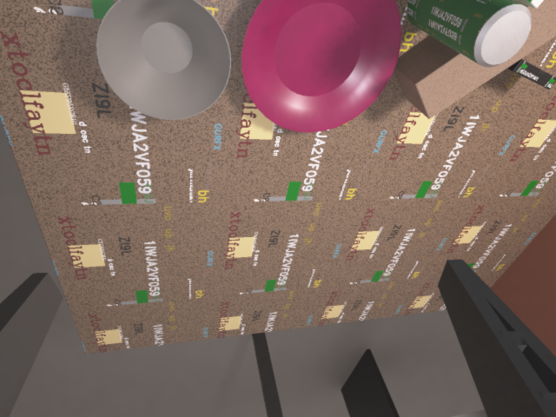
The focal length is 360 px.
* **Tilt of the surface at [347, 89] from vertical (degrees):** 66°
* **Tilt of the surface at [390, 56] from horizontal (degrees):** 30°
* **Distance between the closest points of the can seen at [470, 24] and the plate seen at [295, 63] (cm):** 1.7 cm
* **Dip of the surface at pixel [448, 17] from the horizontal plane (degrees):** 90°
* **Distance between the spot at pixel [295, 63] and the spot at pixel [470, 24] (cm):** 18.2 cm
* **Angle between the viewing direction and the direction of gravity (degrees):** 44°
